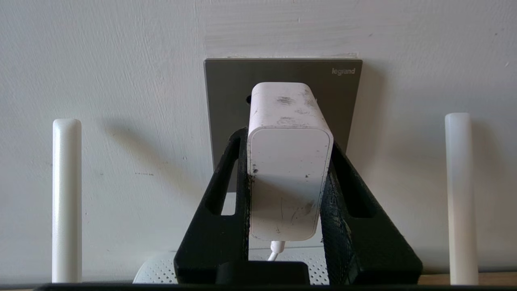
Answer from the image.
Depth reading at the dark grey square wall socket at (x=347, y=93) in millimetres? 151
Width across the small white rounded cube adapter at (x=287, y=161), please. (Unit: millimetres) 30
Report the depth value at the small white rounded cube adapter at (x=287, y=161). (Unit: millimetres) 97
